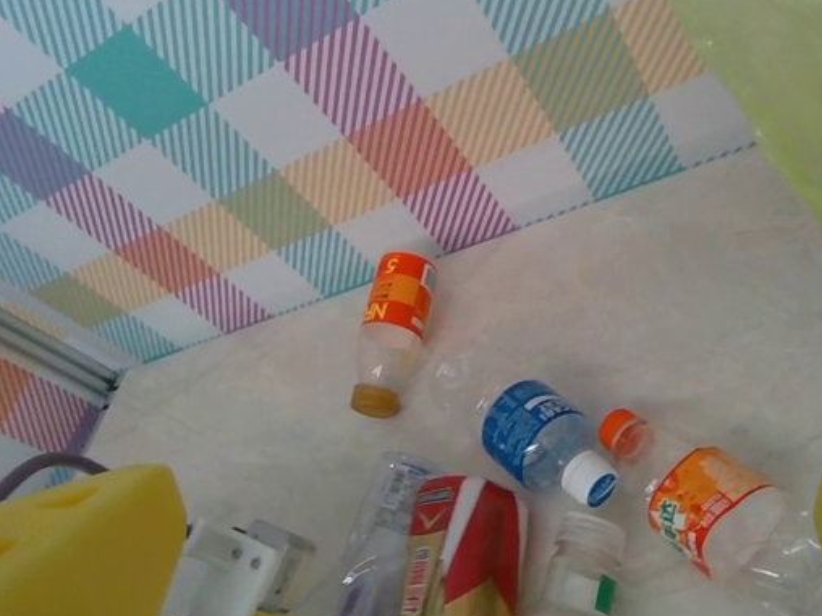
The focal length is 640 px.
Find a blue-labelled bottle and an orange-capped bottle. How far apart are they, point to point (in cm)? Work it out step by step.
Blue-labelled bottle: at (534, 432), depth ≈ 41.0 cm
Orange-capped bottle: at (394, 324), depth ≈ 57.0 cm
Difference across the image ≈ 12.5 cm
Depth difference = 57.0 − 41.0 = 16.0 cm
Total distance = √(difference across the image² + depth difference²) = √(12.5² + 16.0²) = 20.3 cm
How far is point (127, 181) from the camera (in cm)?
64.7
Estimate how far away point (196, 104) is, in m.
0.570
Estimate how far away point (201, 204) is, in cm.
66.5
